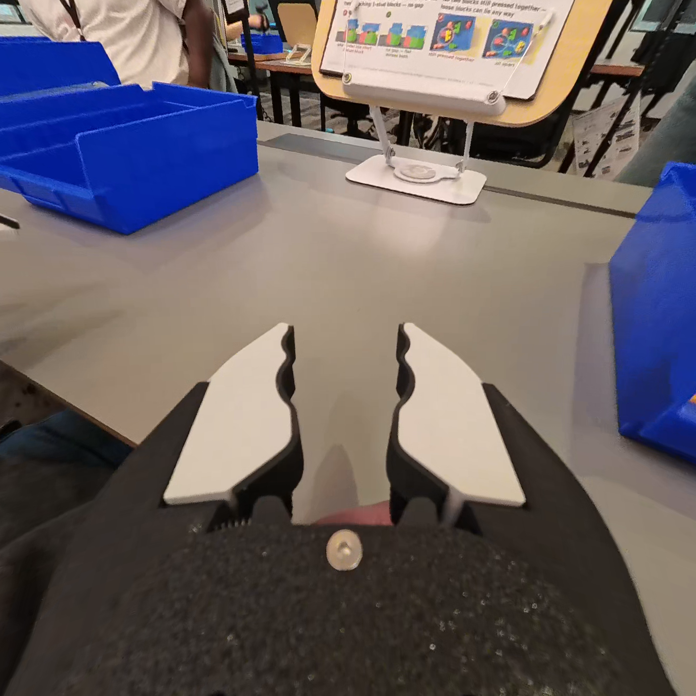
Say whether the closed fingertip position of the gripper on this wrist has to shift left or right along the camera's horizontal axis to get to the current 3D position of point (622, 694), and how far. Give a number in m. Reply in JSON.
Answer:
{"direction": "right", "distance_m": 0.035}

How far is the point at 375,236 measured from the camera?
377mm

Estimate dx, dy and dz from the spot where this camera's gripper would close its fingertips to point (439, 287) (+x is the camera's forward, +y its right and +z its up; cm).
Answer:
(16.4, 9.8, 5.4)

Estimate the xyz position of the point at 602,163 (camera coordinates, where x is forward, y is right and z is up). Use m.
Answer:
(1.803, 1.572, 1.138)

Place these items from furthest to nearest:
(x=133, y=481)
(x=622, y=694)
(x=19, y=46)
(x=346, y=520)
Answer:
(x=19, y=46) → (x=346, y=520) → (x=133, y=481) → (x=622, y=694)

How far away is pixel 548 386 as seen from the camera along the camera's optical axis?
22.5cm

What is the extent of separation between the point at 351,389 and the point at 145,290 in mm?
230

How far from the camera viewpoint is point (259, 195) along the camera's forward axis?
451mm

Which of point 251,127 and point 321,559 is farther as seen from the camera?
point 251,127

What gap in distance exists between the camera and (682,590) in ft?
0.472

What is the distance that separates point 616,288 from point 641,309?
0.300 ft

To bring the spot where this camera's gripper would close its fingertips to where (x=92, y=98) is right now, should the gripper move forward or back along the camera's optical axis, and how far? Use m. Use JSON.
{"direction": "forward", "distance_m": 0.283}

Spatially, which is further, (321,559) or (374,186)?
(374,186)

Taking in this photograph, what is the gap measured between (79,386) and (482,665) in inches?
10.68

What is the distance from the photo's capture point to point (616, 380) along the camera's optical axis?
23.2cm

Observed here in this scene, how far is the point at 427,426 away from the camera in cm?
7.7

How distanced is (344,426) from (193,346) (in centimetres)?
14.3

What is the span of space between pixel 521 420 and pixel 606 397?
206 mm

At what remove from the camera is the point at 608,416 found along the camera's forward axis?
21.0 centimetres

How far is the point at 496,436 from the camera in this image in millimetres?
74

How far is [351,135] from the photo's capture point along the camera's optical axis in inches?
109.42

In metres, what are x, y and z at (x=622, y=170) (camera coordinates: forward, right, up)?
(0.839, 0.790, 0.510)

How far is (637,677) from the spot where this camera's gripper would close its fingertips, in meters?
0.124

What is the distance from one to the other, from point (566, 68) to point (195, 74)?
1.322 meters

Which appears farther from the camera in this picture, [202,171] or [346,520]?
[202,171]

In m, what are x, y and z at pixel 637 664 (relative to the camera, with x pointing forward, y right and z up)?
(0.041, 0.041, -0.045)

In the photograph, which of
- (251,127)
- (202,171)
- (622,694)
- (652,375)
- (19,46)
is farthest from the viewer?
(19,46)
